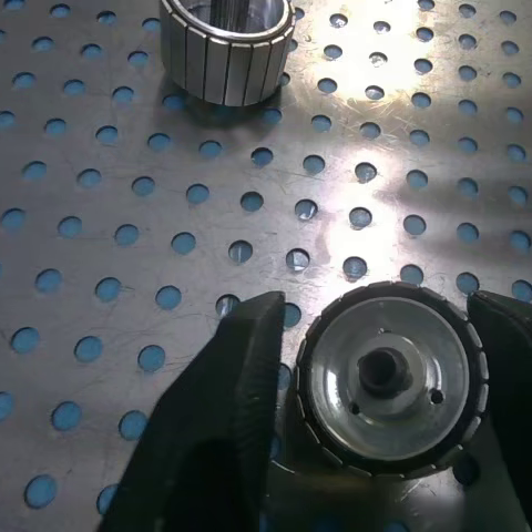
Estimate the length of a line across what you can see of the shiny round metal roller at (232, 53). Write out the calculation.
True size ≈ 3.8 cm
Opposite edges: (161, 53), (286, 53)
Size in the image = 286 - 161 = 125 px
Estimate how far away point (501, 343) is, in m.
0.091
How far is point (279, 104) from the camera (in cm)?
14.1
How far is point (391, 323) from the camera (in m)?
0.093
